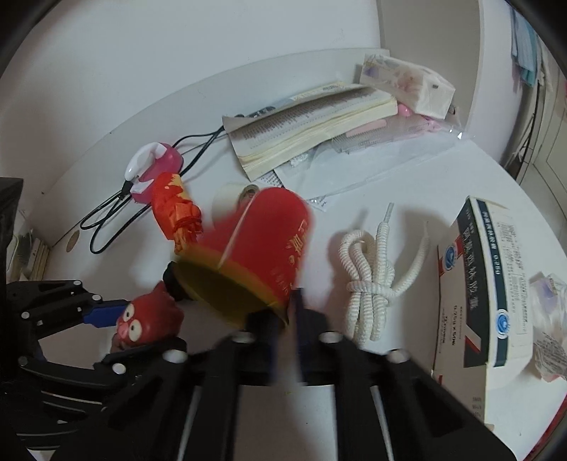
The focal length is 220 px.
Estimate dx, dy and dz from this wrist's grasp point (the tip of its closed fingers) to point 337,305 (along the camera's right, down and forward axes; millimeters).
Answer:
(37, 8, 14)

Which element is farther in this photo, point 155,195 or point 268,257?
point 155,195

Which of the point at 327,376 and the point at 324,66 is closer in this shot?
the point at 327,376

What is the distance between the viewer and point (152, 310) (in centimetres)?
10.5

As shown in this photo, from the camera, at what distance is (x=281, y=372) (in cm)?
12.5

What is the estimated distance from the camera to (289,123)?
0.223m

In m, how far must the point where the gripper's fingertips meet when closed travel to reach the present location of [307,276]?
0.036

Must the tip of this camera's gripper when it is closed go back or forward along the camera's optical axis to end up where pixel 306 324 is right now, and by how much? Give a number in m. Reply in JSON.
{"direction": "back", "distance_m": 0.042}

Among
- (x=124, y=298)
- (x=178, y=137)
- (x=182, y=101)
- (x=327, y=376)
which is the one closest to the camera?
(x=327, y=376)

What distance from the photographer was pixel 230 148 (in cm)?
28.0

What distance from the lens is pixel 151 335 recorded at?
0.099m

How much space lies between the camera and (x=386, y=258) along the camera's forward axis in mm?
124

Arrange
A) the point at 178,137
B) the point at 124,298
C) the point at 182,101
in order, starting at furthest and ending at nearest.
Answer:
the point at 178,137 > the point at 182,101 > the point at 124,298

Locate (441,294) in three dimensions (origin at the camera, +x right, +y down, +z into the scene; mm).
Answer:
(115, 39, 124)

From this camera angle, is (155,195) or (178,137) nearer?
(155,195)

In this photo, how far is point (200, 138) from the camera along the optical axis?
0.961ft

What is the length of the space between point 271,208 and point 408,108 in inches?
9.62

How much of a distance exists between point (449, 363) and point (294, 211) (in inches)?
5.36

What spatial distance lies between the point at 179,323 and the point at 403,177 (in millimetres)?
234

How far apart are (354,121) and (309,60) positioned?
15.5cm

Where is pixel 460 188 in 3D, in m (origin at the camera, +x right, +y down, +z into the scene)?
(0.192, -0.056, 0.174)

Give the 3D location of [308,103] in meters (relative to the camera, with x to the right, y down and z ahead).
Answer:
(0.033, -0.175, 0.239)

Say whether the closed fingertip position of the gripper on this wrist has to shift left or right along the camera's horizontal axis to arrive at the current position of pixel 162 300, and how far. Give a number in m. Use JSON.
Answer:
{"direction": "left", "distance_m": 0.072}

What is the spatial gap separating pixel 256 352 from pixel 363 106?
9.96 inches

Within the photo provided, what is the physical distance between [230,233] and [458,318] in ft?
0.456

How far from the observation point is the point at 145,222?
23.4 cm

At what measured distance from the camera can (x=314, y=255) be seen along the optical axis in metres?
0.168
